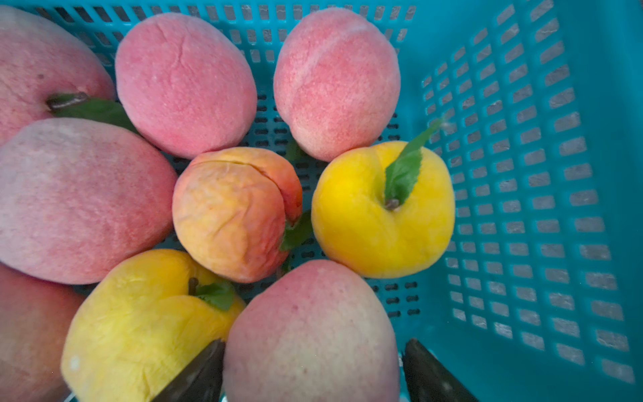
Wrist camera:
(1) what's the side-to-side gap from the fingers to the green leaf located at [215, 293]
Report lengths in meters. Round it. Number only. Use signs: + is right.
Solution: -0.05
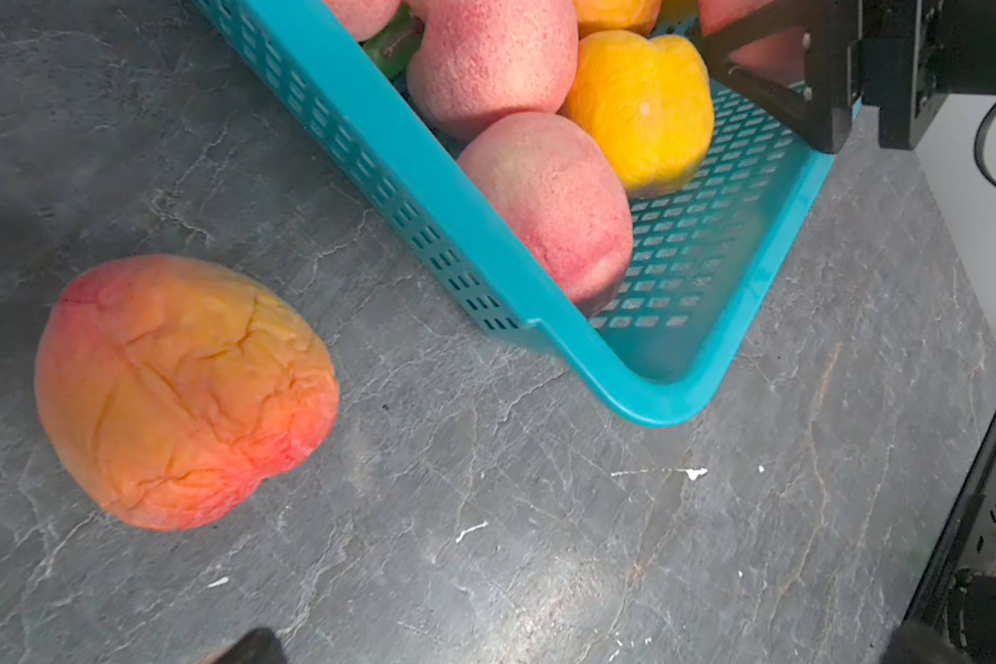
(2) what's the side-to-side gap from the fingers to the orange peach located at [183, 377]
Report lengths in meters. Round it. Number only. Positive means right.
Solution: -0.10
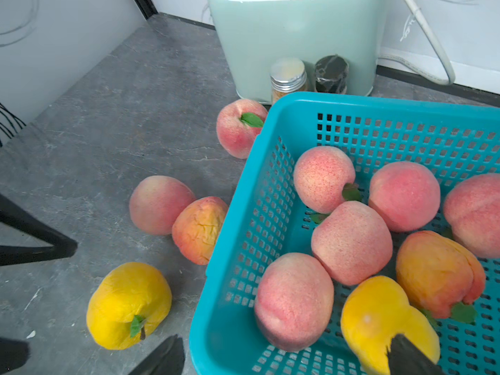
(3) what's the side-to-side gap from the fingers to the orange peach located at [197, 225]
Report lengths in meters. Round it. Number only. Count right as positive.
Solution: -0.10
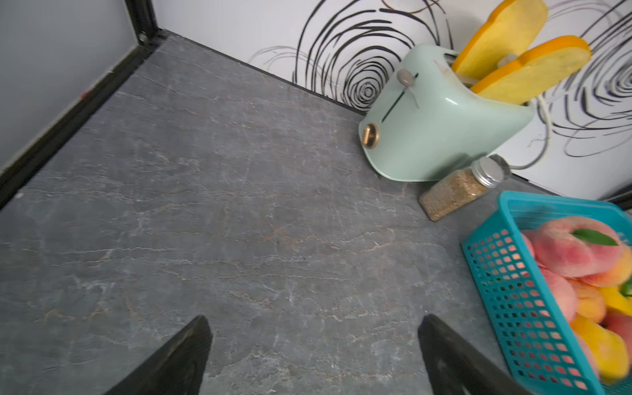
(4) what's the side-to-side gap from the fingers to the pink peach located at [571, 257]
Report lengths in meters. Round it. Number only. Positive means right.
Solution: 0.35
